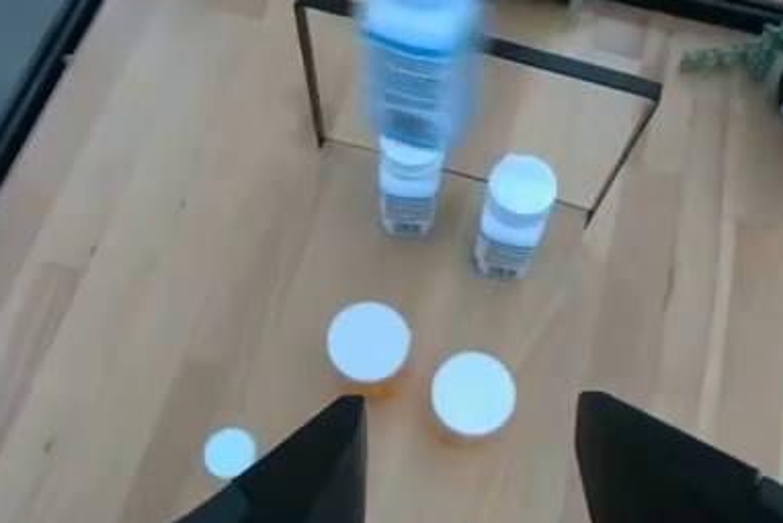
1. If the white bottle seen at (x=515, y=206) slides left in the image, does the sideways gap between it and the white cap seen at (x=369, y=329) get smaller?
yes
2. To push the white cap seen at (x=369, y=329) toward the white bottle seen at (x=515, y=206), should I put my hand on the left or right side of the white cap seen at (x=369, y=329), as seen from the camera?
left
